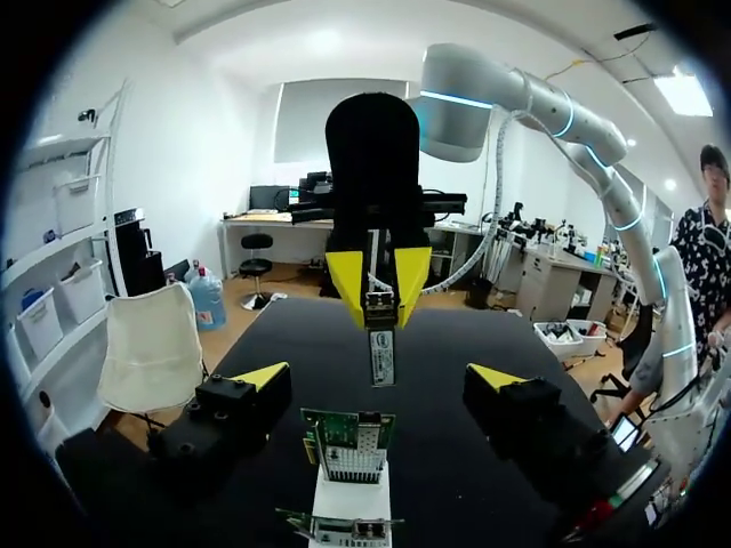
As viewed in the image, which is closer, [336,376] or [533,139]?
[336,376]

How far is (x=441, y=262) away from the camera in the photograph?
277.0 centimetres

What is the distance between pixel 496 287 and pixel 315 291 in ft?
6.373

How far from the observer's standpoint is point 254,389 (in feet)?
0.230

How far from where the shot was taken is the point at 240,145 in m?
2.277

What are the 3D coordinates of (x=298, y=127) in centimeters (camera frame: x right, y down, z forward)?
(-99.0, -193.0, 249.3)

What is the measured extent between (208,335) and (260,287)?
0.944 meters

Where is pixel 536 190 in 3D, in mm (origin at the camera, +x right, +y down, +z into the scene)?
(2066, -1158, 2461)

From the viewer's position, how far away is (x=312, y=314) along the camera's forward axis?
0.552 m

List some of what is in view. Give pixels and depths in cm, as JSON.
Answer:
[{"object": "optical module", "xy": [384, 353], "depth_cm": 11.9}]

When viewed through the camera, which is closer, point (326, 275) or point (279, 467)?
point (279, 467)

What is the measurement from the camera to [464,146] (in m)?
0.263

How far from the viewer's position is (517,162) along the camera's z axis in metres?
2.394

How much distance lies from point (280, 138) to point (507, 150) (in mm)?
2900

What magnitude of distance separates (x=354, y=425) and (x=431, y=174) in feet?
9.489

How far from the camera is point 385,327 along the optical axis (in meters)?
0.114

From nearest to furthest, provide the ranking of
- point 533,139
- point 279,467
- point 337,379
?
point 279,467, point 337,379, point 533,139

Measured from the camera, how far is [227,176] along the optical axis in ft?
7.254
